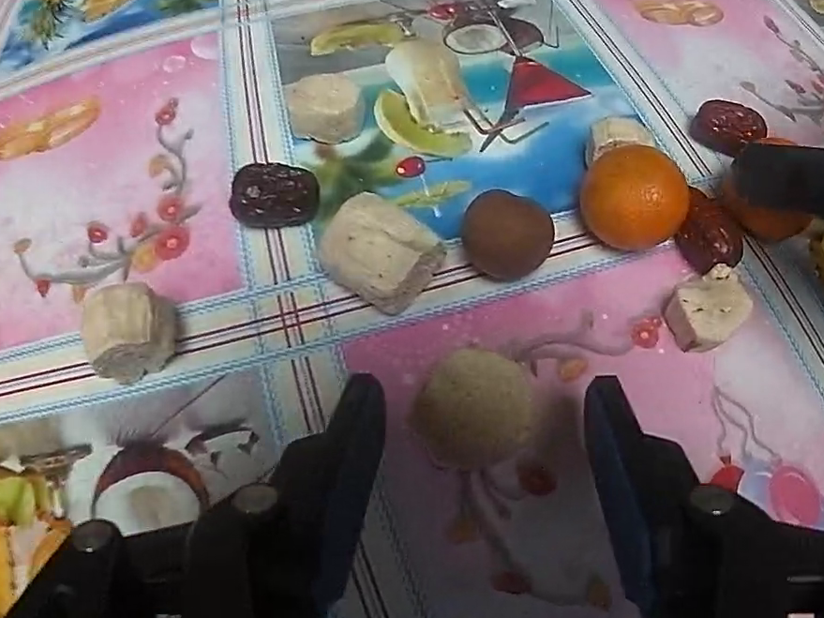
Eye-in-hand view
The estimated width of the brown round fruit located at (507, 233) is 25 mm.
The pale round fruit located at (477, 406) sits 123 mm from the camera.
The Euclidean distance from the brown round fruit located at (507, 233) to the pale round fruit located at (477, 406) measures 45 mm.
